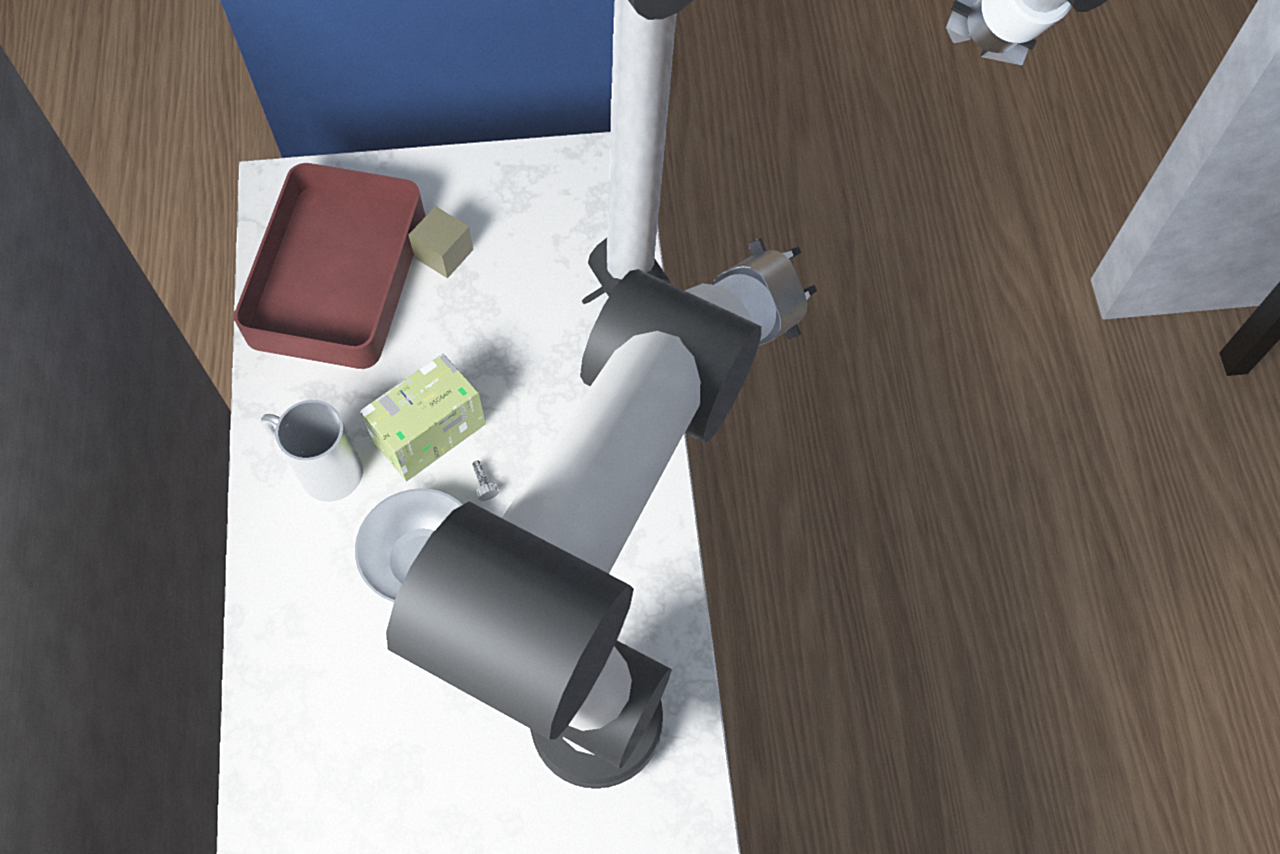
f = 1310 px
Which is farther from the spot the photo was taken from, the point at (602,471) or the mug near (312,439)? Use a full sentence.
Comparing the point at (602,471) with the mug near (312,439), the object at greater depth is the mug near (312,439).
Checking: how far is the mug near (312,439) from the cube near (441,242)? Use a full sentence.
The straight-line distance between the mug near (312,439) and the cube near (441,242) is 0.28 m.
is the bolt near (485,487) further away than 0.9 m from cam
yes
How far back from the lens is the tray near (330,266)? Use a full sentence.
Looking through the camera, the tray near (330,266) is about 1.57 m away.
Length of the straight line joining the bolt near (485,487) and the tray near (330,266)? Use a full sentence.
The real-world distance between the bolt near (485,487) and the tray near (330,266) is approximately 0.36 m.
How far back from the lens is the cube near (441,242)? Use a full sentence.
The range from the camera to the cube near (441,242) is 1.53 m.
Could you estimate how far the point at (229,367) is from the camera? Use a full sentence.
From the look of it, the point at (229,367) is 2.47 m from the camera.
